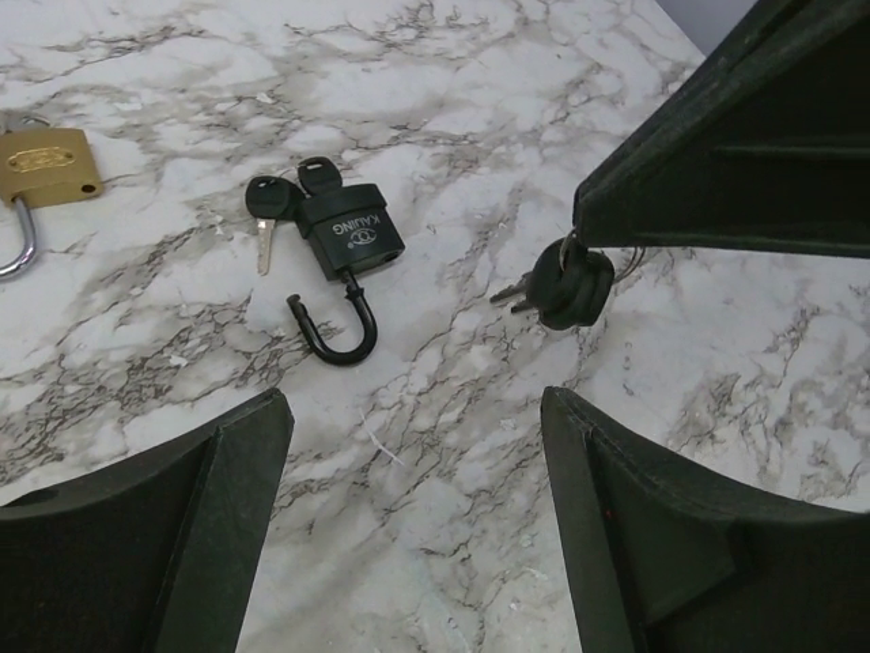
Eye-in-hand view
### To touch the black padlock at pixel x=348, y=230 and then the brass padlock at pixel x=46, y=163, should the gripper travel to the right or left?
Left.

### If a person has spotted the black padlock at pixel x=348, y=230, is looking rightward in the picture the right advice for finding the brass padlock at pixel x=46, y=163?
No.

